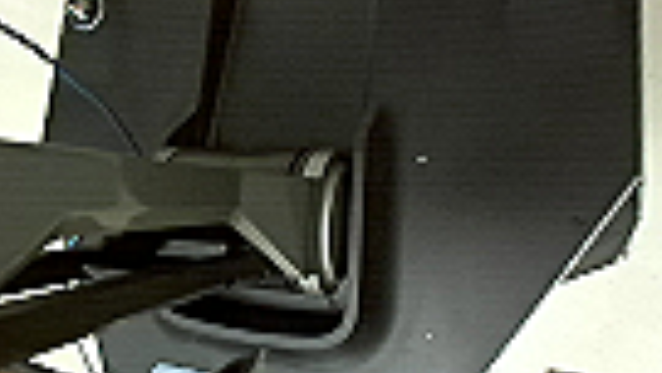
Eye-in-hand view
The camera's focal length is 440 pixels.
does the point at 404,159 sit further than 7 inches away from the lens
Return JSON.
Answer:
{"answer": true}
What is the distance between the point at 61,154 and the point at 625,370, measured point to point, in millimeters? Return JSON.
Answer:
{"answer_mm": 701}
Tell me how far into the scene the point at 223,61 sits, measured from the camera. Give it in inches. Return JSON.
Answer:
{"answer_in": 20.2}
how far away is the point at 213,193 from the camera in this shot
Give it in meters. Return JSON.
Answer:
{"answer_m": 0.243}
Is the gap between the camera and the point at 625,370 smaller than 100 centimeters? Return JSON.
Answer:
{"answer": true}
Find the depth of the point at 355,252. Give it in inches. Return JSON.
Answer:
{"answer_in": 14.3}
